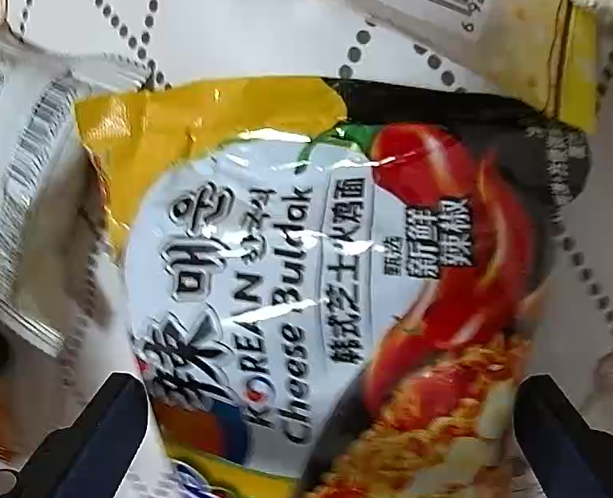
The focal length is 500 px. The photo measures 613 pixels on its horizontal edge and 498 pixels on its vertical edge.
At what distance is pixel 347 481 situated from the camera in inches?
3.40

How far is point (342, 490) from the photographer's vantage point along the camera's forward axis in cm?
8.7

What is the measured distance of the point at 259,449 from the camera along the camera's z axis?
0.09 meters

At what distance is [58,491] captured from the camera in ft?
0.22
